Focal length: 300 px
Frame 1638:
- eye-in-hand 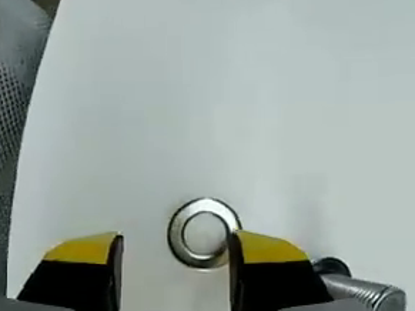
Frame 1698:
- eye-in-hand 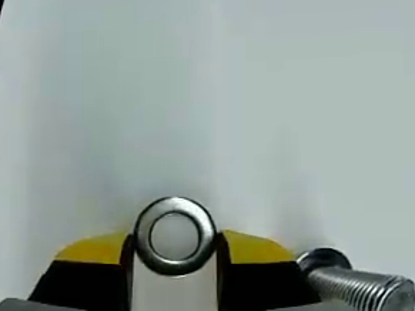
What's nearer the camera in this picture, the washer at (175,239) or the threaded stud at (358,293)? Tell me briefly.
The threaded stud is in front.
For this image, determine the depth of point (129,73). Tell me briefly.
I'd say 5.8 in.
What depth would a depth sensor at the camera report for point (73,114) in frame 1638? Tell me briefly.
6.1 in.
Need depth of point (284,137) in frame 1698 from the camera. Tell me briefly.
Depth: 5.8 in.
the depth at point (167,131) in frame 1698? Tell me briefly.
Roughly 5.6 in.
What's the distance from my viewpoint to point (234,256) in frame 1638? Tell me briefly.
The camera is 4.1 in from point (234,256) in frame 1638.
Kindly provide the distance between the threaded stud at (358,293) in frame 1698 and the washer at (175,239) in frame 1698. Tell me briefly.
Close to 3.2 in.
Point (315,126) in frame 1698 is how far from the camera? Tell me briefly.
Somewhere near 6.0 in.
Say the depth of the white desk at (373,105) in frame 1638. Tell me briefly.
Around 7.0 in.
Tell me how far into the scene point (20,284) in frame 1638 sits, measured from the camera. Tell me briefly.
Close to 5.1 in.
